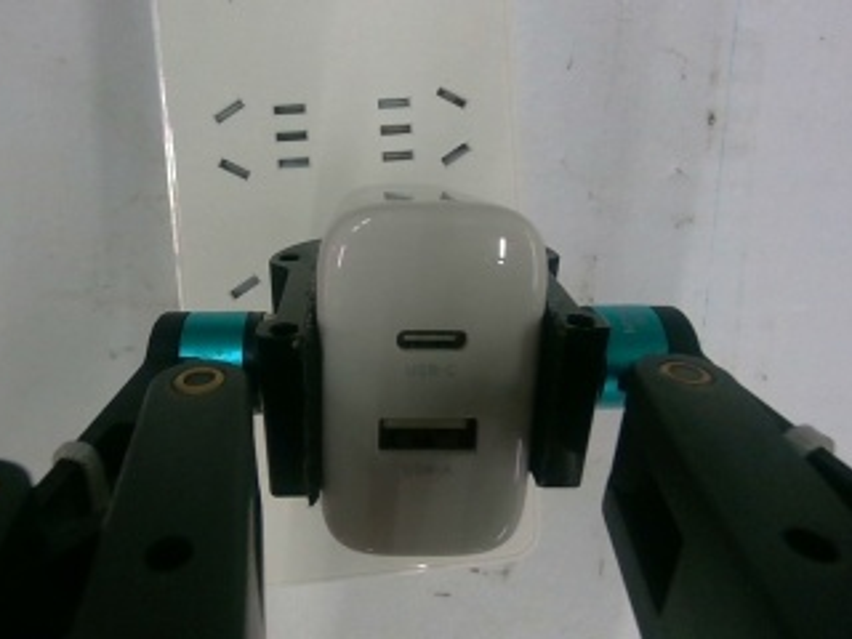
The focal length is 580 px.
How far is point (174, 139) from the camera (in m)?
0.138
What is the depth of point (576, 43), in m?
0.172
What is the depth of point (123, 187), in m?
0.165
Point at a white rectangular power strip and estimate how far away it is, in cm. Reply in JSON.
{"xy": [336, 97], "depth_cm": 13.9}
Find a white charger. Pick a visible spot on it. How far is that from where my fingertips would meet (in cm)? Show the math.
Where the fingertips would meet: at (407, 352), depth ≈ 11.2 cm
White charger: at (429, 275), depth ≈ 8.5 cm
Ahead = object depth − fingertip depth = 8.5 − 11.2 = -2.7 cm
Right of the fingertips ≈ 0.1 cm
Down from the fingertips ≈ -1.3 cm
Distance = √(ahead² + right² + down²) = √((-2.7)² + 0.1² + (-1.3)²) = 3.0 cm
